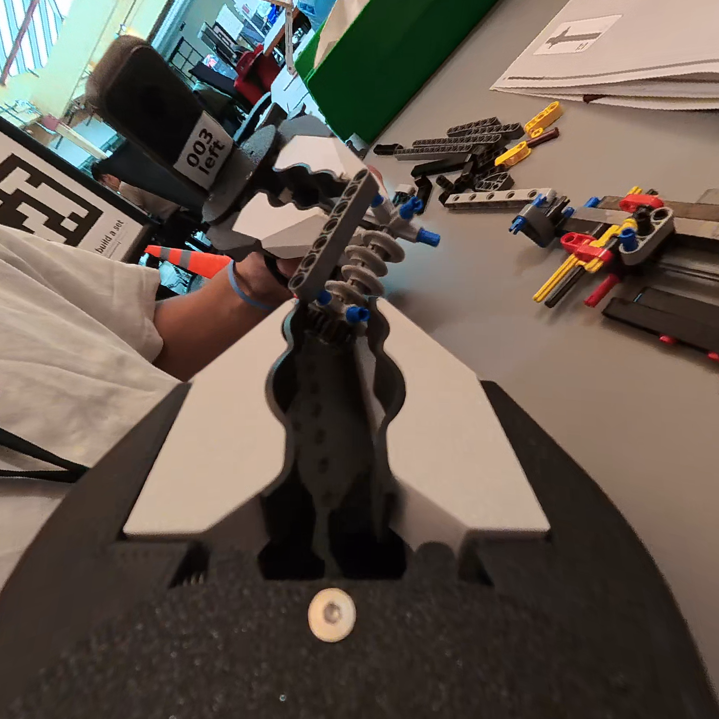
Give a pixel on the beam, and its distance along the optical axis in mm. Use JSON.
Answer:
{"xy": [335, 229], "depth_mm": 129}

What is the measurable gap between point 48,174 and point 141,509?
0.84 m

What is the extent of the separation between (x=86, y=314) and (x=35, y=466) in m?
0.16

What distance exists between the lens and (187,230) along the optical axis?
327.5 centimetres

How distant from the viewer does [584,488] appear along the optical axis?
7.3cm

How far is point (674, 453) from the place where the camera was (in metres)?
0.14

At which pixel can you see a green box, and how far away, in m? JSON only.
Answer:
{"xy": [419, 11], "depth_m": 0.394}

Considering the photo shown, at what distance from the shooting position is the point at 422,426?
8.4 cm

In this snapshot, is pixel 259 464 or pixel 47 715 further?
pixel 259 464

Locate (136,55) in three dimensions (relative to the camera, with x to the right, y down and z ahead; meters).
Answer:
(-0.114, -0.155, 0.188)

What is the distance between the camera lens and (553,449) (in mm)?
80

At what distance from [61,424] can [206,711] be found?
272mm

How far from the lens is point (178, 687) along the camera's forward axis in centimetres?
4.4

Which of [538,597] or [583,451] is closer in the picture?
[538,597]

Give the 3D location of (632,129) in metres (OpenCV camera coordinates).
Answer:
(0.148, -0.126, 0.218)

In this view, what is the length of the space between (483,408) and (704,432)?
0.341ft

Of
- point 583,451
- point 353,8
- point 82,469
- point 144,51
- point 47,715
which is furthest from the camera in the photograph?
point 353,8

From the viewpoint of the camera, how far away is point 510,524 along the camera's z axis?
0.07m

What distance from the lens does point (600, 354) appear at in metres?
0.18
